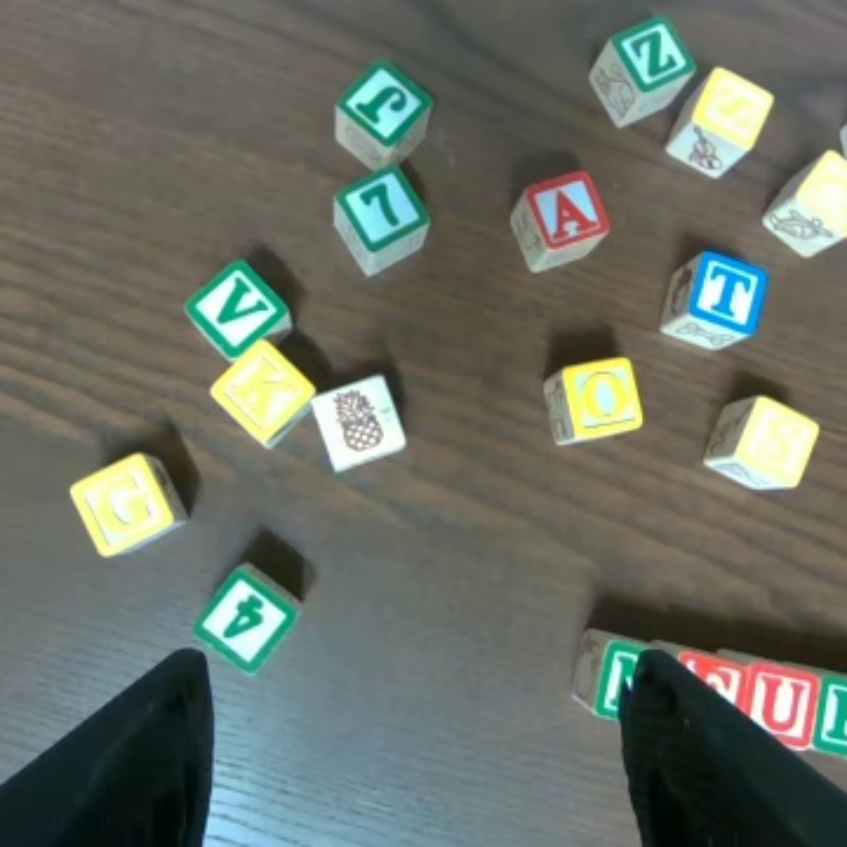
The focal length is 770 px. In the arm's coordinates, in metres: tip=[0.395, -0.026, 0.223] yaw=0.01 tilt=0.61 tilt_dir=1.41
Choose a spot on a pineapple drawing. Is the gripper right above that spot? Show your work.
Pineapple drawing: pixel (351, 408)
Spot straight below the gripper: (342, 584)
Error right in the picture ≈ 0.000 m
Error up in the picture ≈ 0.070 m
Picture right, in the arm's axes = (cos(yaw), sin(yaw)) = (cos(0.01), sin(0.01)) = (1.000, 0.010)
Picture up, in the arm's axes = (-sin(yaw), cos(yaw)) = (-0.010, 1.000)
Move = error right × picture right + error up × picture up = 0.000 × (1.000, 0.010) + 0.070 × (-0.010, 1.000) = (-0.001, 0.070) m
Goal = tip + move = (0.395, -0.026) + (-0.001, 0.070) = (0.394, 0.044) m
Length of the move = √((-0.001)² + 0.070²) = 0.070 m
Lined up (within 0.02 m)? 0.070 ≥ 0.02, so no
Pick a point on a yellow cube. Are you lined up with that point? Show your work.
Yellow cube: pixel (262, 391)
Spot straight below the gripper: (342, 584)
Error right in the picture ≈ -0.034 m
Error up in the picture ≈ 0.075 m
Picture right, in the arm's axes = (cos(yaw), sin(yaw)) = (cos(0.01), sin(0.01)) = (1.000, 0.010)
Picture up, in the arm's axes = (-sin(yaw), cos(yaw)) = (-0.010, 1.000)
Move = error right × picture right + error up × picture up = -0.034 × (1.000, 0.010) + 0.075 × (-0.010, 1.000) = (-0.035, 0.075) m
Goal = tip + move = (0.395, -0.026) + (-0.035, 0.075) = (0.360, 0.049) m
Length of the move = √((-0.035)² + 0.075²) = 0.083 m
Lined up (within 0.02 m)? 0.083 ≥ 0.02, so no
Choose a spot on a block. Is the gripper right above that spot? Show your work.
Block: pixel (128, 502)
Spot straight below the gripper: (342, 584)
Error right in the picture ≈ -0.083 m
Error up in the picture ≈ 0.032 m
Picture right, in the arm's axes = (cos(yaw), sin(yaw)) = (cos(0.01), sin(0.01)) = (1.000, 0.010)
Picture up, in the arm's axes = (-sin(yaw), cos(yaw)) = (-0.010, 1.000)
Move = error right × picture right + error up × picture up = -0.083 × (1.000, 0.010) + 0.032 × (-0.010, 1.000) = (-0.083, 0.031) m
Goal = tip + move = (0.395, -0.026) + (-0.083, 0.031) = (0.312, 0.005) m
Length of the move = √((-0.083)² + 0.031²) = 0.089 m
Lined up (within 0.02 m)? 0.089 ≥ 0.02, so no
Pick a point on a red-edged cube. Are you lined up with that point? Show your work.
Red-edged cube: pixel (561, 224)
Spot straight below the gripper: (342, 584)
Error right in the picture ≈ 0.084 m
Error up in the picture ≈ 0.149 m
Picture right, in the arm's axes = (cos(yaw), sin(yaw)) = (cos(0.01), sin(0.01)) = (1.000, 0.010)
Picture up, in the arm's axes = (-sin(yaw), cos(yaw)) = (-0.010, 1.000)
Move = error right × picture right + error up × picture up = 0.084 × (1.000, 0.010) + 0.149 × (-0.010, 1.000) = (0.083, 0.150) m
Goal = tip + move = (0.395, -0.026) + (0.083, 0.150) = (0.478, 0.124) m
Length of the move = √(0.083² + 0.150²) = 0.171 m
Lined up (within 0.02 m)? 0.171 ≥ 0.02, so no
